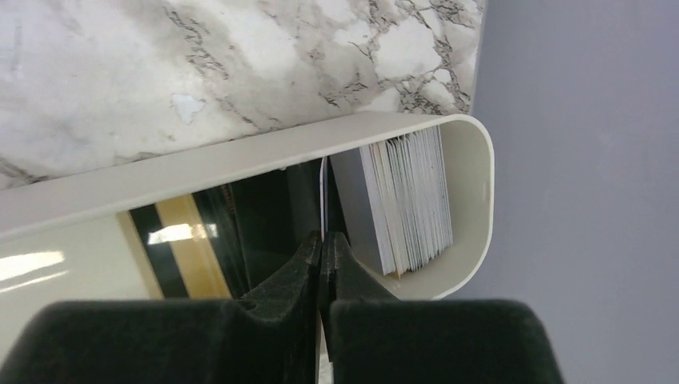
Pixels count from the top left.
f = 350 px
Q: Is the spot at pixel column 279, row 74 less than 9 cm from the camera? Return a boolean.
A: false
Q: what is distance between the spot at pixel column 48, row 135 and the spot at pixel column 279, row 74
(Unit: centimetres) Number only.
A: 11.7
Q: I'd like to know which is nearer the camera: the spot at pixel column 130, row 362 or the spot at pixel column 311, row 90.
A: spot at pixel column 130, row 362
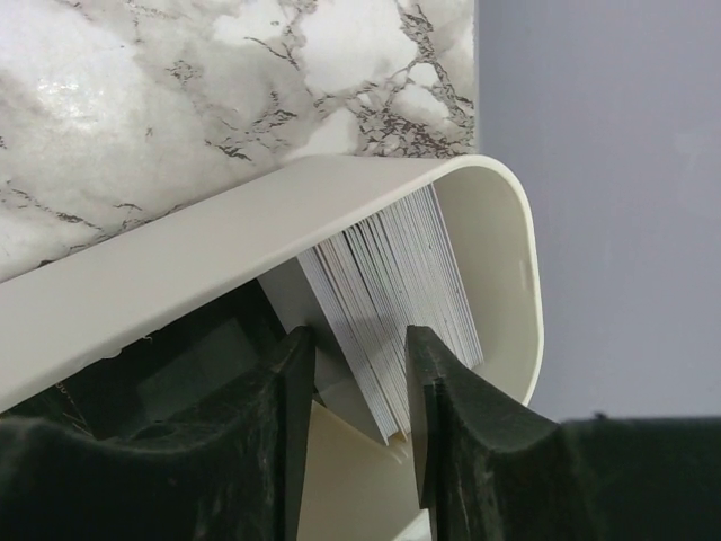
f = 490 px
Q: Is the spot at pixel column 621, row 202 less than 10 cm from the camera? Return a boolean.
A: false
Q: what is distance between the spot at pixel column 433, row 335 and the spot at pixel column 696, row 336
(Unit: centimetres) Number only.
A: 18.2
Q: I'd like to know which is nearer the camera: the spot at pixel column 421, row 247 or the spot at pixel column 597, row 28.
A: spot at pixel column 421, row 247
